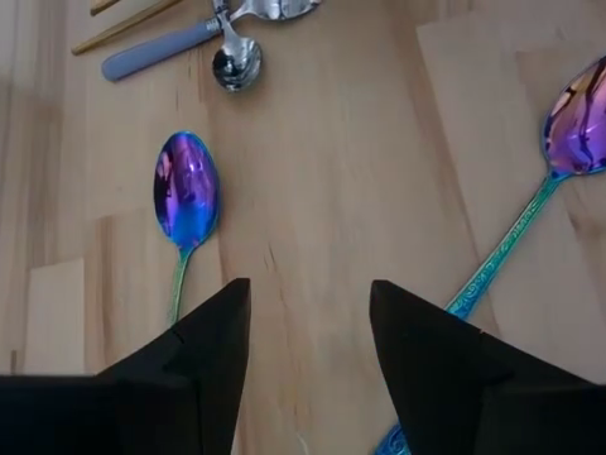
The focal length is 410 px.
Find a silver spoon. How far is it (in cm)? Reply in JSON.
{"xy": [239, 57], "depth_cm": 26.0}
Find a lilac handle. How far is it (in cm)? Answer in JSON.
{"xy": [154, 51], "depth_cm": 28.6}
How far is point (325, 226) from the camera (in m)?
0.234
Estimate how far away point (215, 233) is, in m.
0.247
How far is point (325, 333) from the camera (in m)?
0.219
